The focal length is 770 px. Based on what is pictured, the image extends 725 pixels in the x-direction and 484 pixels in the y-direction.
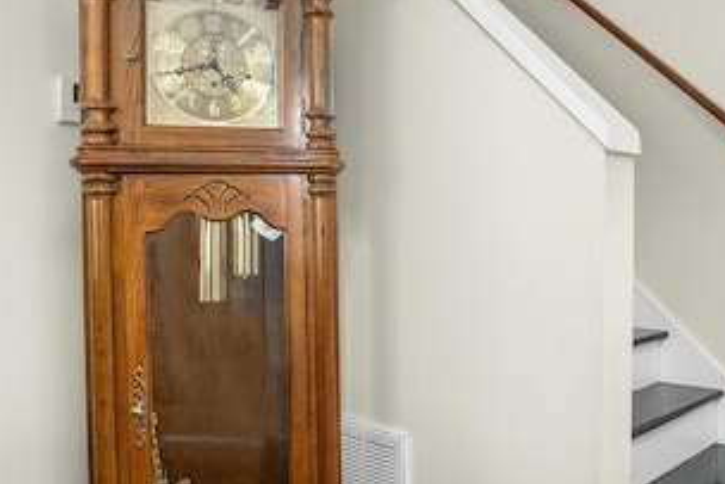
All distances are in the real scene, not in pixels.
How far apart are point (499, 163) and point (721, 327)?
1148 mm

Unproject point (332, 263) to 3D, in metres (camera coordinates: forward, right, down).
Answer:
(1.68, -0.06, 0.04)

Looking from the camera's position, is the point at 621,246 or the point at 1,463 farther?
the point at 1,463

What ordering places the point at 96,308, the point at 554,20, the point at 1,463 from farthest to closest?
1. the point at 554,20
2. the point at 1,463
3. the point at 96,308

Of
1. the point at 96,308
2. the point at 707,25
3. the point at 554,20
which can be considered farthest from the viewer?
the point at 554,20

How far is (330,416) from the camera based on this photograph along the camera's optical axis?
1.71 m

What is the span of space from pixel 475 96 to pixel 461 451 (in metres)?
0.86

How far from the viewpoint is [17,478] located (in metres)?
1.95

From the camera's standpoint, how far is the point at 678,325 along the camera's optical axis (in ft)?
8.13

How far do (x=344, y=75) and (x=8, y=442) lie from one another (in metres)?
1.20

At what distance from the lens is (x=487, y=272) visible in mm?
1796

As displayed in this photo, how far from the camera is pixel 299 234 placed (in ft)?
5.48

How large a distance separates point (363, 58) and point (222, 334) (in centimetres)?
83

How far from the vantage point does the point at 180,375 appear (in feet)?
5.60

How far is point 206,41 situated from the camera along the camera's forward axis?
1620 mm

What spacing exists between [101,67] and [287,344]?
661mm

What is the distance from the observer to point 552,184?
65.2 inches

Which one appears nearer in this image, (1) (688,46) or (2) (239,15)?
(2) (239,15)

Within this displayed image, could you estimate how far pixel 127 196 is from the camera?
5.17ft

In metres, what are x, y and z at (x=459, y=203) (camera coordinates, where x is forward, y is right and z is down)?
(1.86, 0.24, -0.09)

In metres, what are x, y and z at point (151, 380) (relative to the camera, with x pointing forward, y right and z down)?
(1.65, -0.41, 0.28)

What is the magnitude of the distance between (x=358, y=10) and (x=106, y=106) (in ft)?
2.63

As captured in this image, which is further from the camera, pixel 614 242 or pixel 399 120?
pixel 399 120
